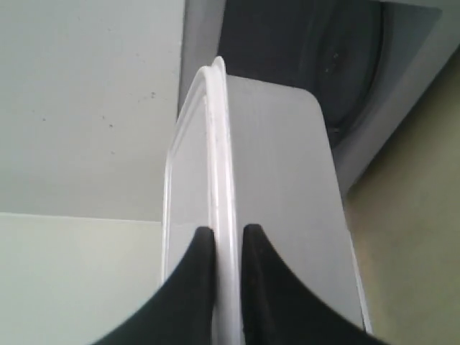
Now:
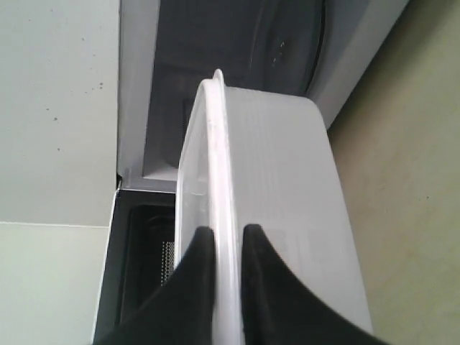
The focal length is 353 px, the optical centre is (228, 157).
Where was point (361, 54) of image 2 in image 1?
[424, 75]
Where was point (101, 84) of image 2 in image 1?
[153, 93]
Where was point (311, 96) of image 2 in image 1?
[368, 114]
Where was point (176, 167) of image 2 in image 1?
hidden
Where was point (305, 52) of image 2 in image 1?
[362, 68]
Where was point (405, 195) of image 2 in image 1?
out of view
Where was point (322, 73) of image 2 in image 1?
[381, 92]
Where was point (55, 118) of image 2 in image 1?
[110, 125]
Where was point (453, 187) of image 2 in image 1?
out of view
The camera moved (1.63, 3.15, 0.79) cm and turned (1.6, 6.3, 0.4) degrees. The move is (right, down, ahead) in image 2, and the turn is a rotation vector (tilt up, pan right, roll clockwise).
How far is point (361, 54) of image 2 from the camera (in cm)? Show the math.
Same point in image 1: (424, 75)
Lens distortion: small
Without the rotation = (424, 75) rotated by (-1.6, -6.3, -0.4) degrees = (374, 88)
Parallax in y = 88 − 54 = 34 px
Pixels from centre = 88 − 157 = -69 px
Depth = (focal length × move down − pixels from centre × move ahead) / parallax = (353 × 3.15 − (-69) × 0.79) / 34 = (1111.95 − (-54.51)) / 34 = 1166.46 / 34 = 34.3 cm
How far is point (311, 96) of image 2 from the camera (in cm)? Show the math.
Same point in image 1: (368, 114)
Lens distortion: small
Without the rotation = (368, 114) rotated by (-1.6, -6.3, -0.4) degrees = (324, 125)
Parallax in y = 125 − 96 = 29 px
Pixels from centre = 125 − 157 = -32 px
Depth = (focal length × move down − pixels from centre × move ahead) / parallax = (353 × 3.15 − (-32) × 0.79) / 29 = (1111.95 − (-25.28)) / 29 = 1137.23 / 29 = 39.2 cm
